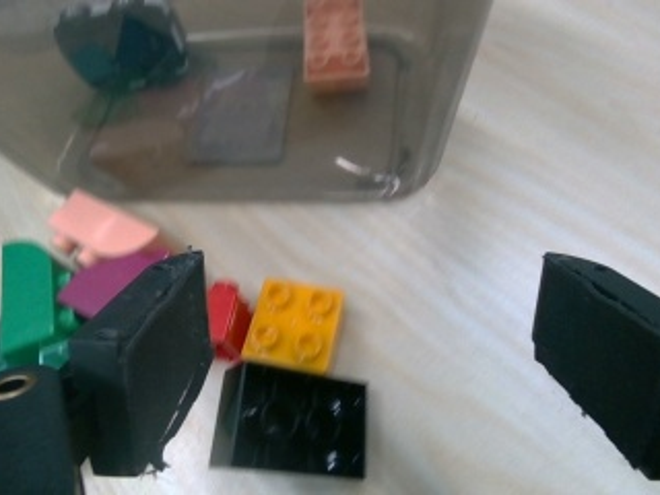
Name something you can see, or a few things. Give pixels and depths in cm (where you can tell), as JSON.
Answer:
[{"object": "yellow brick", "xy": [295, 326], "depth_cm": 16.3}, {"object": "clear box", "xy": [236, 114]}, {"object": "orange brick", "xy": [335, 42], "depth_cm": 23.2}, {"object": "black brick", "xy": [293, 421], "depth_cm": 14.3}, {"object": "red brick", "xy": [227, 316], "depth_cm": 15.6}]

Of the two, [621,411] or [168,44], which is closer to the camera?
[621,411]

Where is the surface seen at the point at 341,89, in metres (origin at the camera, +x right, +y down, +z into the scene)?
(0.006, -0.085, 0.241)

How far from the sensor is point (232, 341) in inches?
6.19

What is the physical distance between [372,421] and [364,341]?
3.0 centimetres

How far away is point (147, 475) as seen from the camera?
0.525 feet

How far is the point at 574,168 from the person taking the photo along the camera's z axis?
209 millimetres

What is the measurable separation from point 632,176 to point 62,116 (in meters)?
0.286

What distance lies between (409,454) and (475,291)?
6.9cm

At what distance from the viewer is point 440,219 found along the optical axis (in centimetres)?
20.2

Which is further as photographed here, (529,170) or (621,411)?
(529,170)

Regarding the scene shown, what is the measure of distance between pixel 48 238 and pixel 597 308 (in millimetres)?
231

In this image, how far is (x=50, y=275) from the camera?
0.558 feet

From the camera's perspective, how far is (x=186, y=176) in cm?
20.7

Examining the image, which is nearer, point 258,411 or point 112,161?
point 258,411

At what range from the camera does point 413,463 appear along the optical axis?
15.5 centimetres

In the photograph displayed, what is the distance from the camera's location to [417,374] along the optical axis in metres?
0.170

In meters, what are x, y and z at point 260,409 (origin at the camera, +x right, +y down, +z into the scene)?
(-0.021, 0.050, 0.139)
